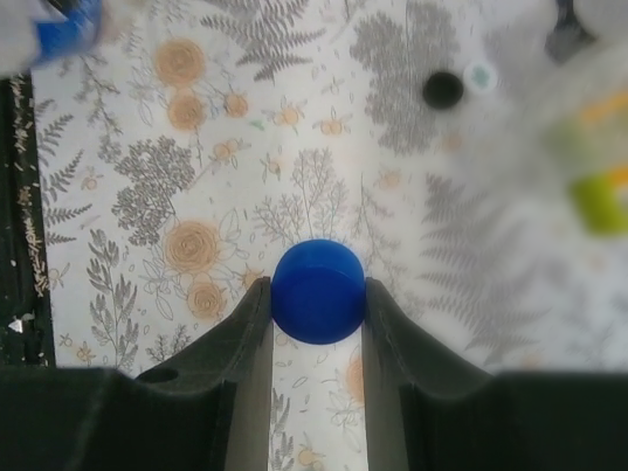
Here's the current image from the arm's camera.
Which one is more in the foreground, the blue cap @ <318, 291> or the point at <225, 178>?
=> the blue cap @ <318, 291>
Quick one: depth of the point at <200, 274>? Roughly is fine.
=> 351 millimetres
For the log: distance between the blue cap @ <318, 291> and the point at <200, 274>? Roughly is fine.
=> 238 millimetres
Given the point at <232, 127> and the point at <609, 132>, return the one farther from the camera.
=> the point at <232, 127>
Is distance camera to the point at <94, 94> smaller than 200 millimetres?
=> nope
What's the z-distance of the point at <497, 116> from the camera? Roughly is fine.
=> 367 millimetres
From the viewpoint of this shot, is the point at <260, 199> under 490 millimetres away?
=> yep
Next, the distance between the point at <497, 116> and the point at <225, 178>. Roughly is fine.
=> 224 millimetres
